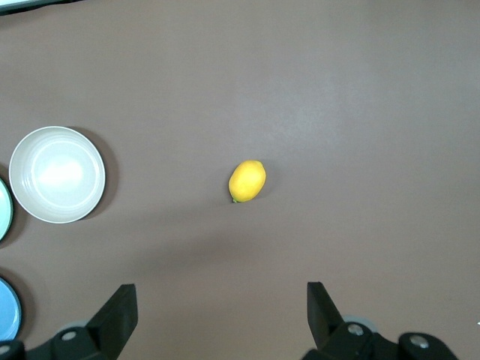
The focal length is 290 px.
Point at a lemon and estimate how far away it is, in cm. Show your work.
Pixel: (247, 181)
Edges: (228, 187), (266, 174)
Size in pixels = sqrt((266 - 228)^2 + (187 - 174)^2) = 40 px
Physical size ≈ 7.7 cm
Distance = focal length * physical size / size in pixels = 290 * 7.7 / 40 = 55.8 cm
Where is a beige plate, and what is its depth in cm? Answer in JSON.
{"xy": [58, 173], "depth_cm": 59.8}
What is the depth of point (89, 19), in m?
0.58
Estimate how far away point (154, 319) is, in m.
0.63
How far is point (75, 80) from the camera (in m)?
0.59
